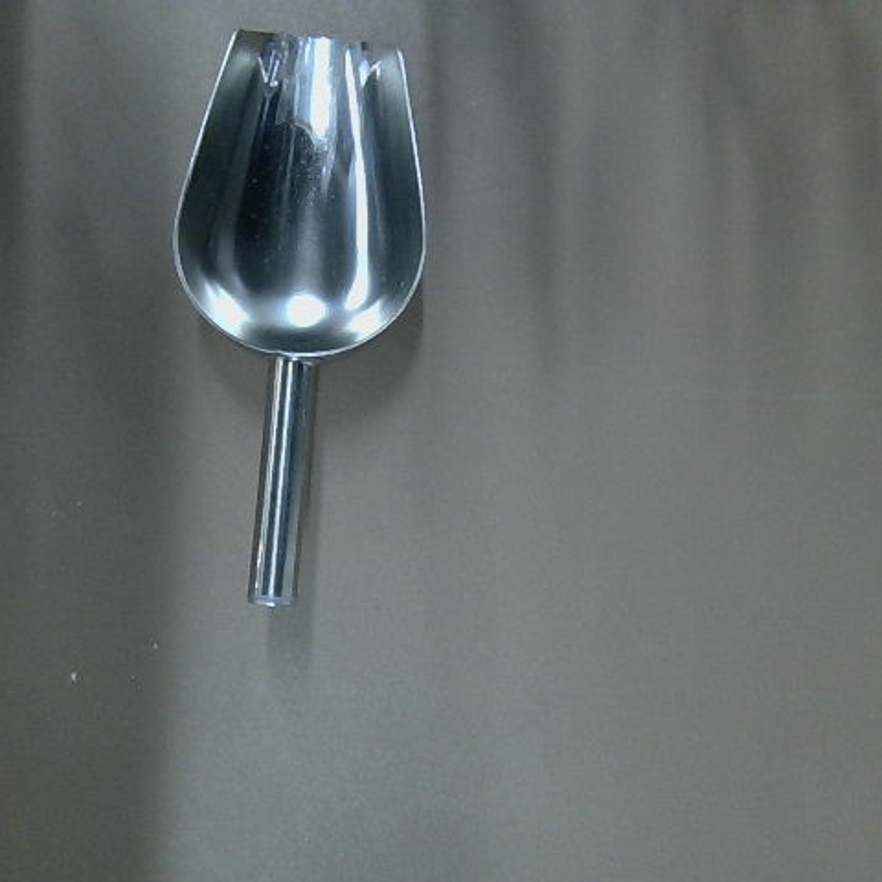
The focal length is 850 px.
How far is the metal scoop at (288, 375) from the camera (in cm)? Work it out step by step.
Real size: about 23.4 cm
Opposite edges: (270, 605), (316, 38)
Apparent size = sqrt((316 - 270)^2 + (605 - 38)^2) = 569 px
Distance from the camera = focal length * real size / apparent size = 850 * 23.4 / 569 = 35.0 cm
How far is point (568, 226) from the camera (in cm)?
37.7
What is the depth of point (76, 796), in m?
0.37
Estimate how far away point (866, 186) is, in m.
0.39
